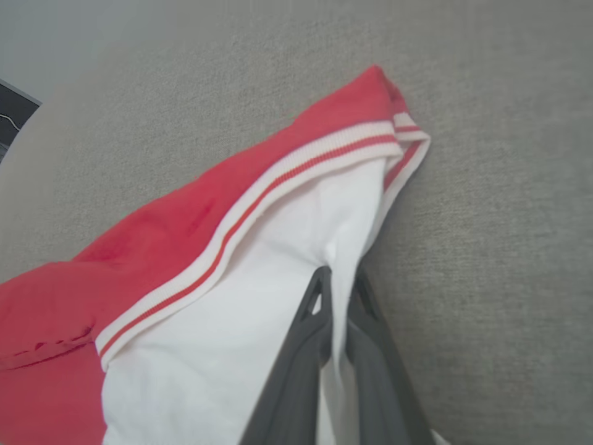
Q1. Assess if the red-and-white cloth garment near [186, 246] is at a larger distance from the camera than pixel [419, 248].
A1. Yes

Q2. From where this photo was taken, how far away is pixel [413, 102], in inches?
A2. 4.7

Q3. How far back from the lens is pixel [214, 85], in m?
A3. 0.204

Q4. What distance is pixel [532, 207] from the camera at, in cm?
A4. 8.6

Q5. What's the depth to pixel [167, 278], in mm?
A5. 141

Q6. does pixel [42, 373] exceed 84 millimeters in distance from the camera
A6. Yes

